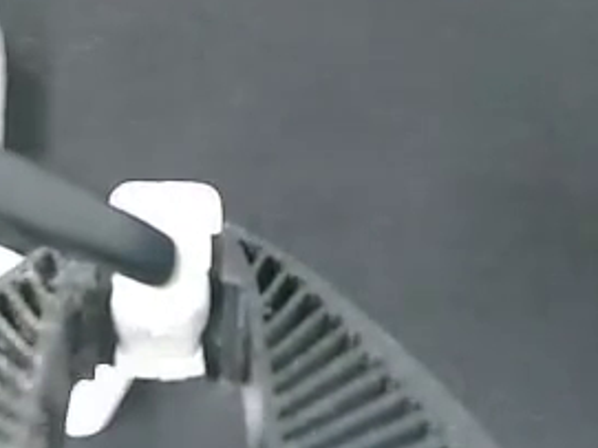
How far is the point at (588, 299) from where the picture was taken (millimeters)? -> 274 mm, roughly.
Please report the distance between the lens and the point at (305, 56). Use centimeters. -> Around 28 cm.
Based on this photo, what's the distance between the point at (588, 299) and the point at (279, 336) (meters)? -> Best guess: 0.18 m.
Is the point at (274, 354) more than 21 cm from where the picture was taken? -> No
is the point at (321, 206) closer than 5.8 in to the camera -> No
